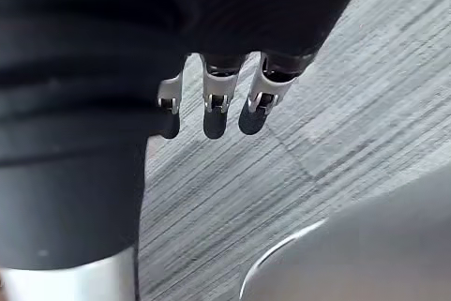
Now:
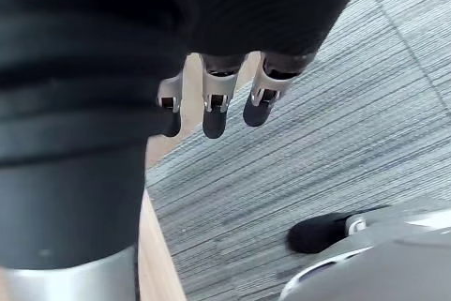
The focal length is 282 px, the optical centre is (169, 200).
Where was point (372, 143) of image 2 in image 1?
[252, 205]
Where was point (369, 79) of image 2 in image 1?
[239, 151]
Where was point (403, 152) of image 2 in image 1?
[277, 209]
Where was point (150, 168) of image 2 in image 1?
hidden
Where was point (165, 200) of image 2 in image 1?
hidden
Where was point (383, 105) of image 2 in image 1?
[254, 171]
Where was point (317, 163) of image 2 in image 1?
[214, 227]
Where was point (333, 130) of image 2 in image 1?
[220, 197]
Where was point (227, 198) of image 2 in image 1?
[148, 268]
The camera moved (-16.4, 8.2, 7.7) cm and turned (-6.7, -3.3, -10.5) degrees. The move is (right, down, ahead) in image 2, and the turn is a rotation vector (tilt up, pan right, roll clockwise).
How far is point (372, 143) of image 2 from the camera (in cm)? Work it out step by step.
Match in image 1: (252, 205)
Lens distortion: small
Corrected for the turn = (252, 205) rotated by (6.7, 3.3, 10.5) degrees = (271, 189)
Shift in x = 271 − 372 = -101 px
Pixels from centre = 271 − 169 = 102 px
Depth = (focal length × move right − pixels from centre × move ahead) ÷ shift = (282 × (-16.4) − 102 × 7.7) ÷ (-101) = (-4624.8 − 785.4) ÷ (-101) = -5410.2 ÷ (-101) = 53.6 cm
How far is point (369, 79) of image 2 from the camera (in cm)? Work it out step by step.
Match in image 1: (239, 151)
Lens distortion: small
Corrected for the turn = (239, 151) rotated by (6.7, 3.3, 10.5) degrees = (270, 131)
Shift in x = 270 − 369 = -99 px
Pixels from centre = 270 − 169 = 101 px
Depth = (focal length × move right − pixels from centre × move ahead) ÷ shift = (282 × (-16.4) − 101 × 7.7) ÷ (-99) = (-4624.8 − 777.7) ÷ (-99) = -5402.5 ÷ (-99) = 54.6 cm
